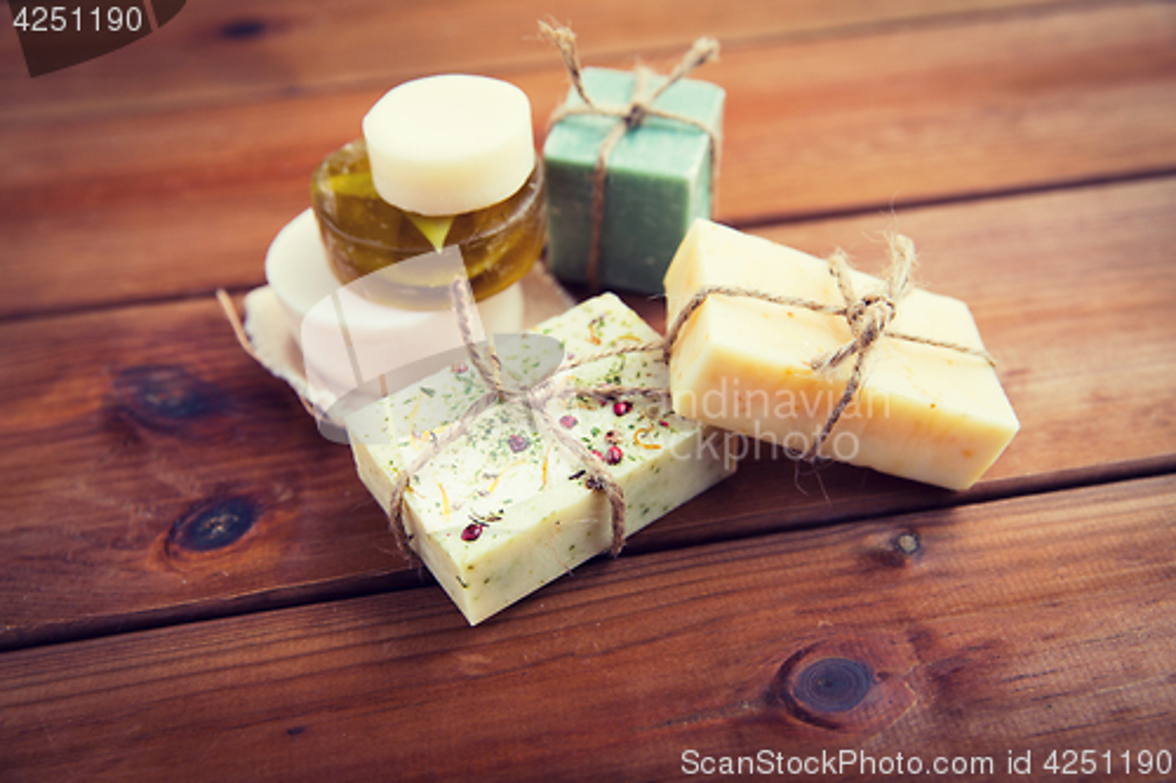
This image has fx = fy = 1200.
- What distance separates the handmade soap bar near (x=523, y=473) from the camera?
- about 26.3 cm
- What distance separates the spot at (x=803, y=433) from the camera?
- about 27.3 cm
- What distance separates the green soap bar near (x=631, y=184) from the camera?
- about 30.8 cm
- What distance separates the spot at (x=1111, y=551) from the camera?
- about 27.7 cm
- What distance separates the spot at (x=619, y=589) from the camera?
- about 27.2 cm
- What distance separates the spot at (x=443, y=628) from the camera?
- about 26.7 cm
